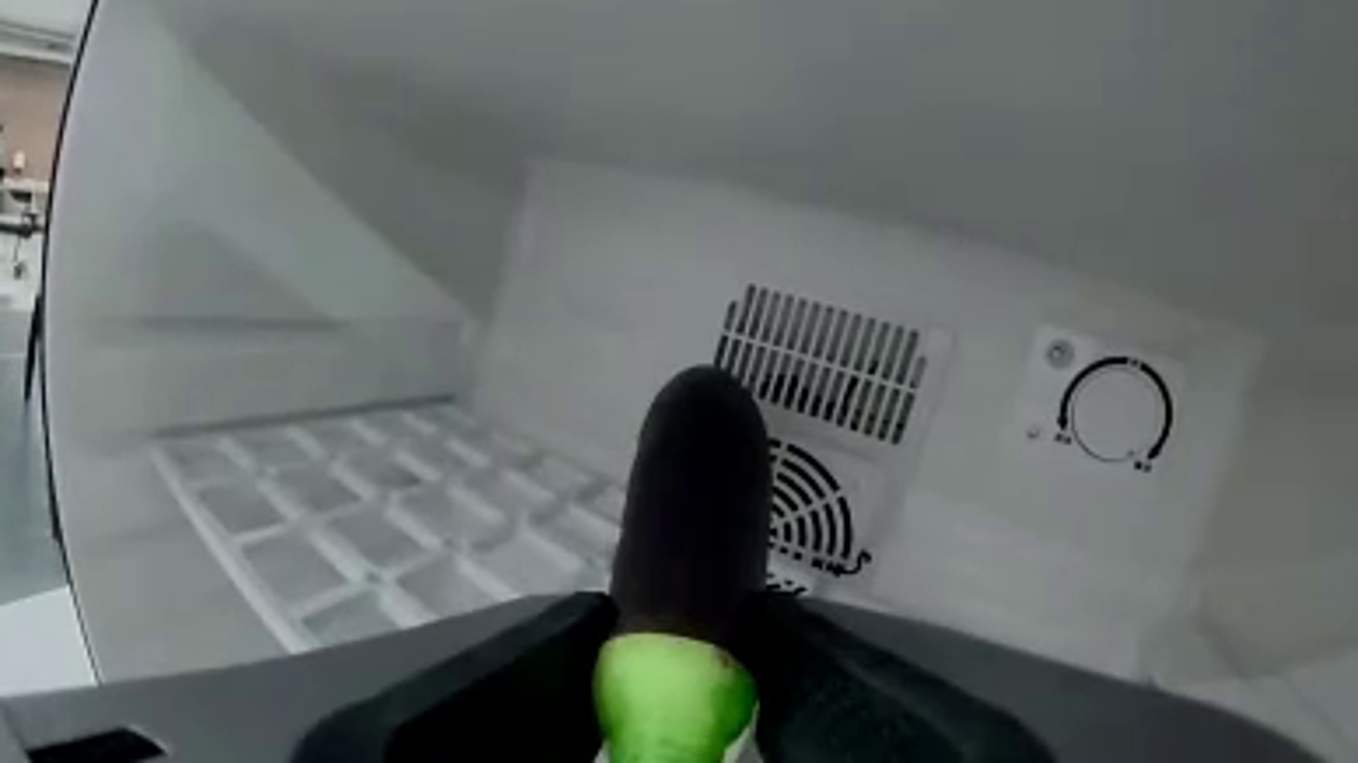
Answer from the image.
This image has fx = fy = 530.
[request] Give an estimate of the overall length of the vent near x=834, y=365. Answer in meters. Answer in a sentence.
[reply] Based on the photo, the length of the vent near x=834, y=365 is estimated at 0.086 meters.
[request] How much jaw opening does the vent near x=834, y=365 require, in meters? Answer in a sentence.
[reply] From the image, the width of the vent near x=834, y=365 is estimated at 0.048 meters.
